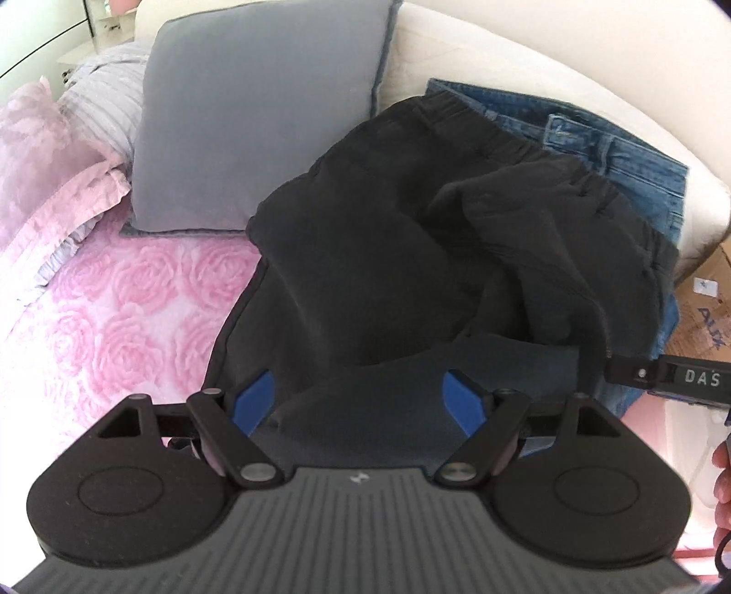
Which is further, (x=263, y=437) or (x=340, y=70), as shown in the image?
(x=340, y=70)

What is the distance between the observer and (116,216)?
483mm

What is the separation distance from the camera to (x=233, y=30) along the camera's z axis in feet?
1.017

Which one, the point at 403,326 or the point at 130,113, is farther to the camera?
the point at 130,113

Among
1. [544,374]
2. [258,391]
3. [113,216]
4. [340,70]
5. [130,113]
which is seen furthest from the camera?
[113,216]

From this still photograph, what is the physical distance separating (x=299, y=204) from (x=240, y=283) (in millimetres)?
231

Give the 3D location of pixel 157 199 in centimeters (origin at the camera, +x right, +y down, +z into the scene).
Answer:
(-28.6, -13.3, 41.6)

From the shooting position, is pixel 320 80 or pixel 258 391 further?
pixel 320 80

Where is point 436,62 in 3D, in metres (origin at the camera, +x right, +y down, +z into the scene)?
(0.096, -0.279, 0.341)

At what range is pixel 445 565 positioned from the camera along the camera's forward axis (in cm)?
3.7

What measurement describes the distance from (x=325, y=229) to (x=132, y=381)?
333 mm

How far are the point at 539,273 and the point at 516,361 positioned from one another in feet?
0.196

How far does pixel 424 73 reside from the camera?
0.348m

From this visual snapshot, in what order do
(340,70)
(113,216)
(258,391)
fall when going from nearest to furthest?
(258,391) → (340,70) → (113,216)

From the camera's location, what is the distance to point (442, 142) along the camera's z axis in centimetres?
30.3

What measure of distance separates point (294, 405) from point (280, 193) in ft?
0.525

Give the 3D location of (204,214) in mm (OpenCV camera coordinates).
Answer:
(-207, -106, 423)

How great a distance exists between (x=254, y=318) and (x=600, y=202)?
0.305 m

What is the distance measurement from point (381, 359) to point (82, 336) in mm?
452

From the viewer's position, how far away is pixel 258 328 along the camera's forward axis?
0.827 ft

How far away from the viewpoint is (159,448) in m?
0.062

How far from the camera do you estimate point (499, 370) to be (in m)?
0.192

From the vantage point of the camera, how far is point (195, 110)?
0.361 metres
